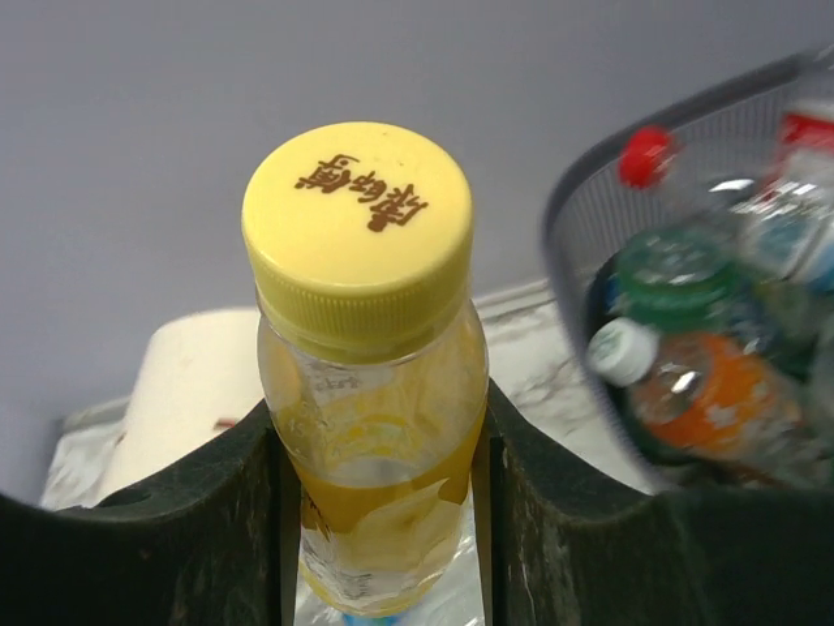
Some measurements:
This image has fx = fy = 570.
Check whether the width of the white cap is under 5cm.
yep

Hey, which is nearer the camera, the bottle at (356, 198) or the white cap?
the bottle

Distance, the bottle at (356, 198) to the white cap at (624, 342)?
23.1cm

